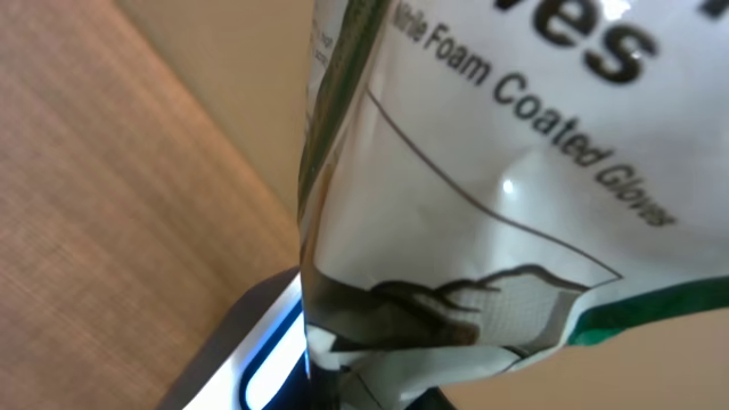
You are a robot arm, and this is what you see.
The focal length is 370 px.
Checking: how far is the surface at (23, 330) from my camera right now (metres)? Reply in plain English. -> Seen from the camera, the surface at (23, 330) lies at a depth of 0.162 m.
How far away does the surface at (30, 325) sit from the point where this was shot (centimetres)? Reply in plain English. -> The estimated depth of the surface at (30, 325) from the camera is 16.5 cm.
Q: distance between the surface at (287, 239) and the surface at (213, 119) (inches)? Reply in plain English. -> The direct distance between the surface at (287, 239) and the surface at (213, 119) works out to 4.6 in.
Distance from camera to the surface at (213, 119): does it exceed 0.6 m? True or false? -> False.
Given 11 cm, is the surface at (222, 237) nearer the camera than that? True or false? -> False.
